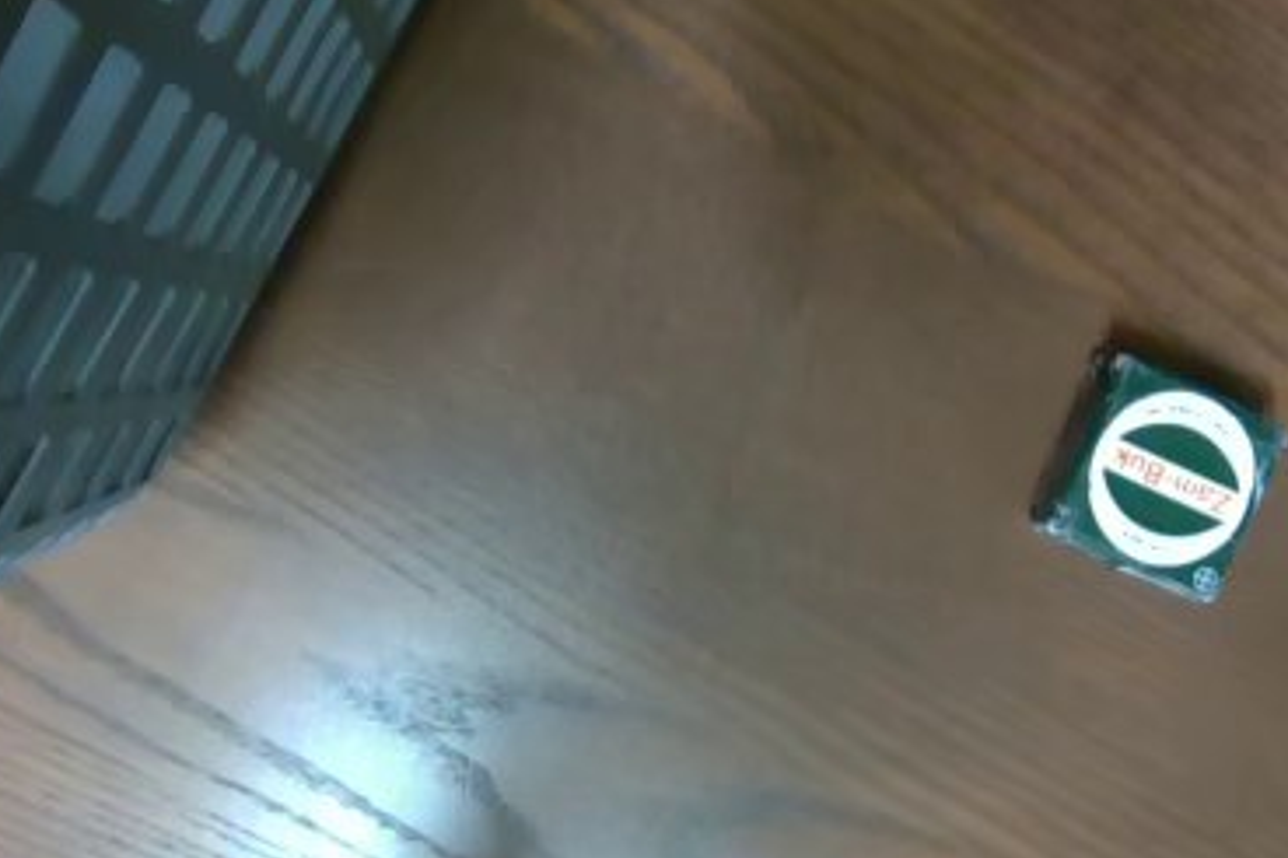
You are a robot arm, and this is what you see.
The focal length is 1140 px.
Can you estimate how wide the round label at <1170, 460> actually is?
Answer: 5.4cm.
Let me know the depth of the round label at <1170, 460>.
Answer: 36.2cm.
